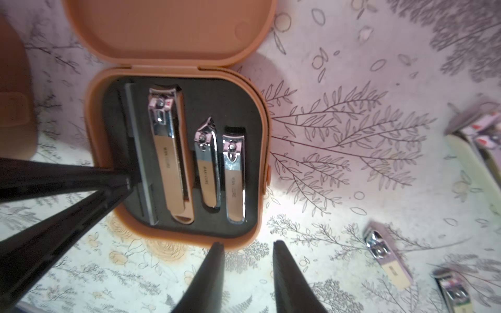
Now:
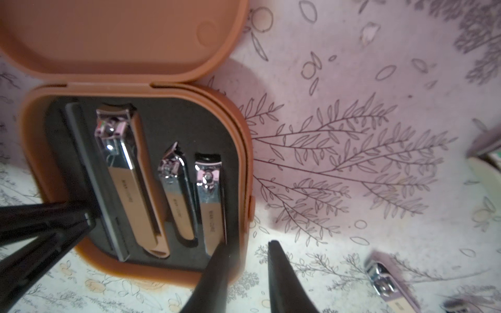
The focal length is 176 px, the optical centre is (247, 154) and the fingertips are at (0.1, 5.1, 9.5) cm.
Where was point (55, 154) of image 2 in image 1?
[107, 127]
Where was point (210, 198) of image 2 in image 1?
[233, 166]
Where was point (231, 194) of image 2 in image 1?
[252, 163]
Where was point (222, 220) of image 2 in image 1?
[242, 188]
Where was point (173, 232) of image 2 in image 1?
[199, 199]
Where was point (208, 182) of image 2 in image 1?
[233, 151]
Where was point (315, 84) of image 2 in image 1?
[323, 73]
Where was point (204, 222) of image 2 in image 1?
[227, 187]
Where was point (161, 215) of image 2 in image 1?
[191, 182]
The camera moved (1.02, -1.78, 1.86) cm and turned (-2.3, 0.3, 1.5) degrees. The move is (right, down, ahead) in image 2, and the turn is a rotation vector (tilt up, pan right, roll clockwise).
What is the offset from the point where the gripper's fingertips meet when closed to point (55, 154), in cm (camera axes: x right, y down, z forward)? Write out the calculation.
Match in image 1: (107, 127)
Lens distortion: small
With the camera's turn undone = (107, 127) rotated by (2.3, -0.3, -1.5) degrees = (104, 123)
Disparity in x = 104 − 55 = 49 px
Pixels from centre = 104 − 247 = -143 px
Depth = (focal length × move right − pixels from centre × move ahead) / disparity = (176 × 1.02 − (-143) × 1.86) / 49 = (179.52 − (-265.98)) / 49 = 445.5 / 49 = 9.1 cm
Right of the camera = (x − centre x) × depth / focal length = (55 − 247) × 9.1 / 176 = -9.9 cm
Down from the camera = (y − centre y) × depth / focal length = (154 − 154) × 9.1 / 176 = 0.0 cm
Offset = (right, down, depth) − fingertips = (-9.9, 0.0, 9.1) − (0.1, 5.1, 9.5) = (-10.0, -5.1, -0.4) cm
Between the fingers? no
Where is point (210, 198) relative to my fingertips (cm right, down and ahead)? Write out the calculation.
Match in image 1: (233, 166)
Lens distortion: small
With the camera's turn undone = (233, 166) rotated by (2.3, -0.3, -1.5) degrees = (232, 159)
Disparity in y = 159 − 198 = -39 px
Pixels from centre = 159 − 154 = 5 px
Depth = (focal length × move down − pixels from centre × move ahead) / disparity = (176 × (-1.78) − 5 × 1.86) / (-39) = (-313.28 − 9.3) / (-39) = -322.58 / (-39) = 8.3 cm
Right of the camera = (x − centre x) × depth / focal length = (210 − 247) × 8.3 / 176 = -1.7 cm
Down from the camera = (y − centre y) × depth / focal length = (198 − 154) × 8.3 / 176 = 2.1 cm
Offset = (right, down, depth) − fingertips = (-1.7, 2.1, 8.3) − (0.1, 5.1, 9.5) = (-1.8, -3.0, -1.2) cm
Between the fingers? no
